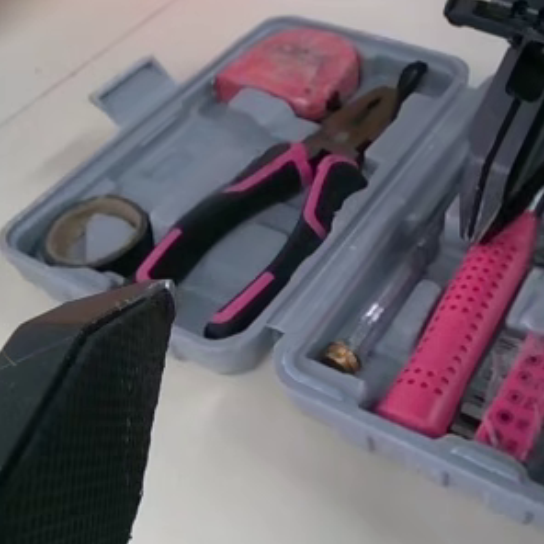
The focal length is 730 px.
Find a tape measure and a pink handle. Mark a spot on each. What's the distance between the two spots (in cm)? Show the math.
Tape measure: at (293, 65), depth ≈ 35.4 cm
Pink handle: at (458, 324), depth ≈ 24.1 cm
Difference across the image ≈ 13.1 cm
Depth difference = 35.4 − 24.1 = 11.3 cm
Straight-line distance = √(difference across the image² + depth difference²) = √(13.1² + 11.3²) = 17.3 cm
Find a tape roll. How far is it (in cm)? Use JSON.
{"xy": [96, 234], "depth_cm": 29.4}
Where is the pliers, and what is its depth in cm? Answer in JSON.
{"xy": [309, 225], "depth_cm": 28.0}
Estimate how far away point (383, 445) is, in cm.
21.7
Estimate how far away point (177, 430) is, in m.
0.24
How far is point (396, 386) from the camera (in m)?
0.23
